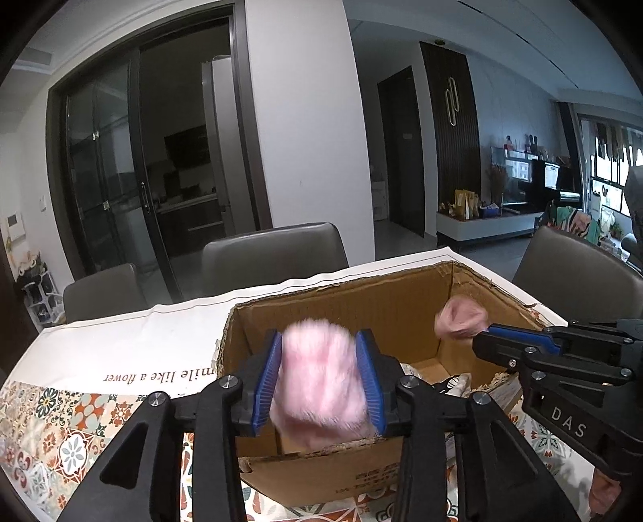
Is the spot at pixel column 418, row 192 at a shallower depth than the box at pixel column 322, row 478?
No

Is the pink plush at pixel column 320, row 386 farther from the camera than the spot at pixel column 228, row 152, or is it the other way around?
spot at pixel column 228, row 152

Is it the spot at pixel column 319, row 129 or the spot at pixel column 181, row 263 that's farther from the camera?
spot at pixel column 181, row 263

